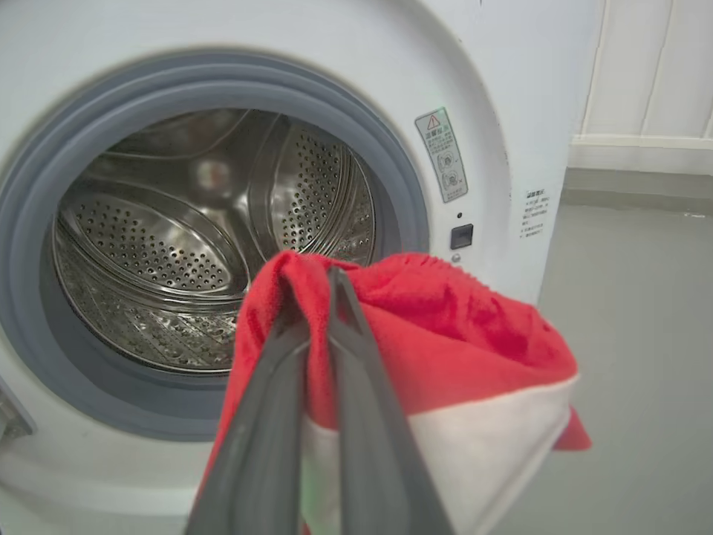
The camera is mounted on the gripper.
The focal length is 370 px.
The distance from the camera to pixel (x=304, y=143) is 65.1 cm.
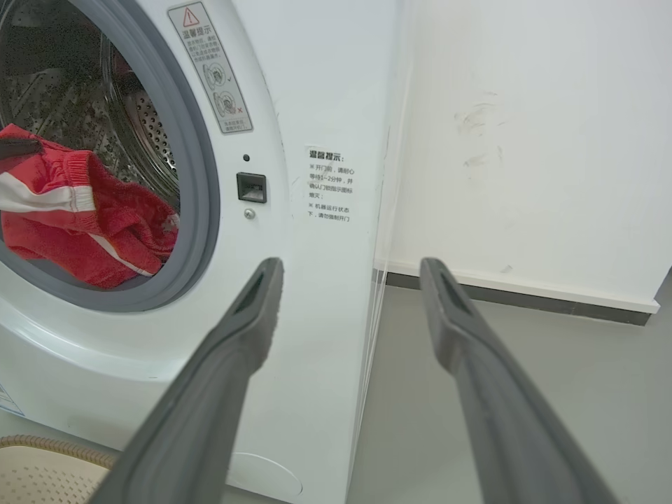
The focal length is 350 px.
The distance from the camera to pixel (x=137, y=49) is 22.7 cm.
